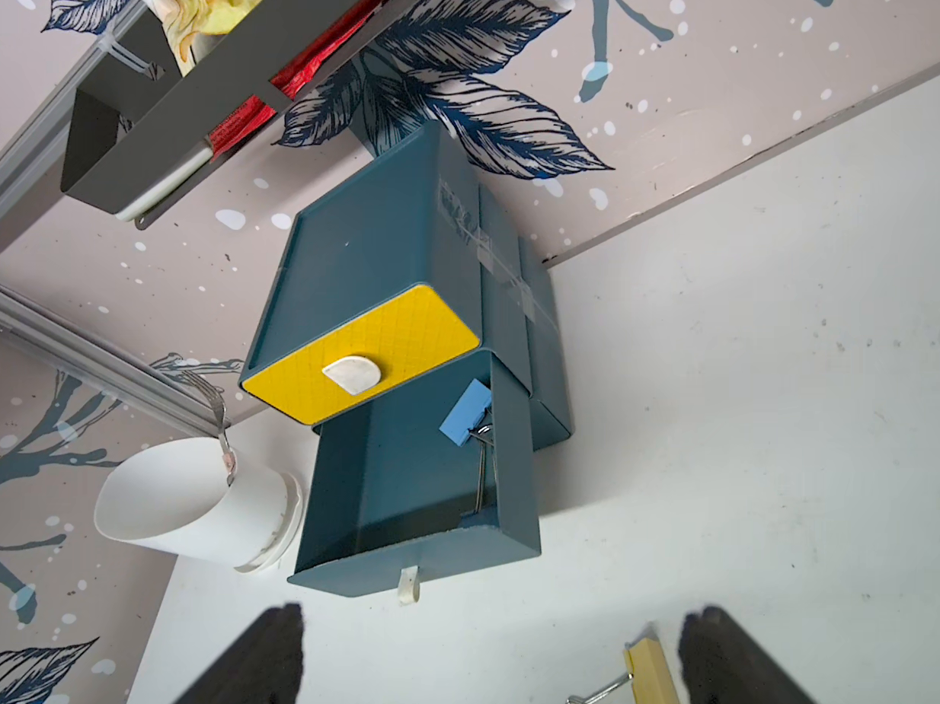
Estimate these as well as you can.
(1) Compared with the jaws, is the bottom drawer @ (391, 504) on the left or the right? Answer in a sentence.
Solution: To grasp the bottom drawer, the jaws have to slide left.
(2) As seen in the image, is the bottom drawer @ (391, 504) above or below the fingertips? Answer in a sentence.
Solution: In the image, the bottom drawer @ (391, 504) is above the fingertips.
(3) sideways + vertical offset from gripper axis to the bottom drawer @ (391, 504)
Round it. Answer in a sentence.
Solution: To line the gripper up with the bottom drawer @ (391, 504) in its own frame, it should move 9 cm left and 23 cm down.
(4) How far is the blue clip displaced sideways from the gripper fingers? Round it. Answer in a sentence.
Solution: The lateral shift required before the jaws line up with the blue clip is 2 cm left.
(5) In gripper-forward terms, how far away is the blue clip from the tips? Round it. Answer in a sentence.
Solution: The approach-axis offset between the TCP and the blue clip is 30 cm.
